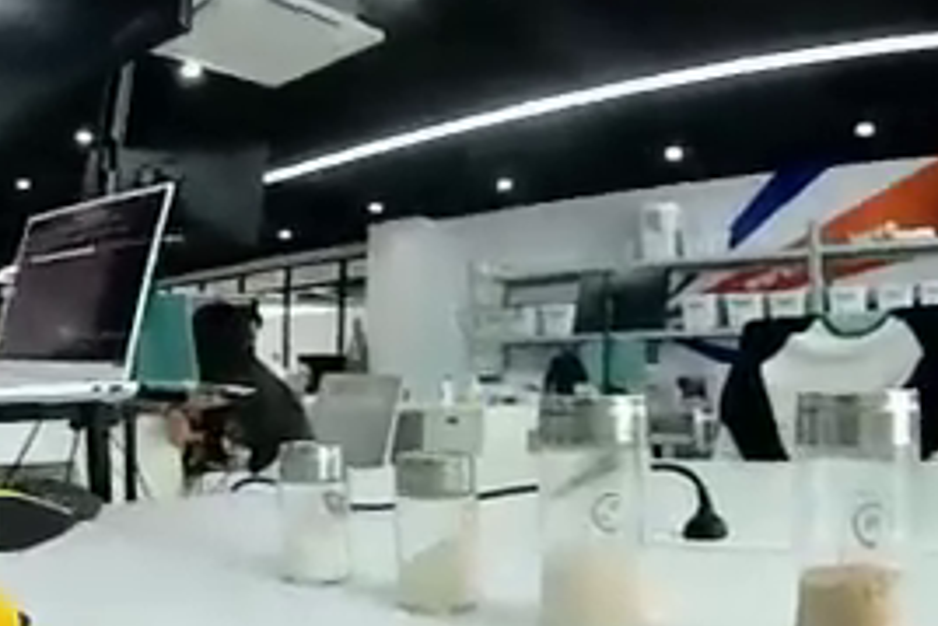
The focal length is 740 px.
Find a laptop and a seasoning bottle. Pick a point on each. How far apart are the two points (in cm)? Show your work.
Laptop: pixel (68, 344), depth ≈ 78.1 cm
Seasoning bottle: pixel (586, 438), depth ≈ 33.1 cm
Offset in the image plane ≈ 57.5 cm
Depth offset = 78.1 − 33.1 = 45.0 cm
Total distance = √(offset in the image plane² + depth offset²) = √(57.5² + 45.0²) = 73.0 cm
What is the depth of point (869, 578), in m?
0.254
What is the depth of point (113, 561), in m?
0.442
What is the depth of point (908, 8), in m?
3.385
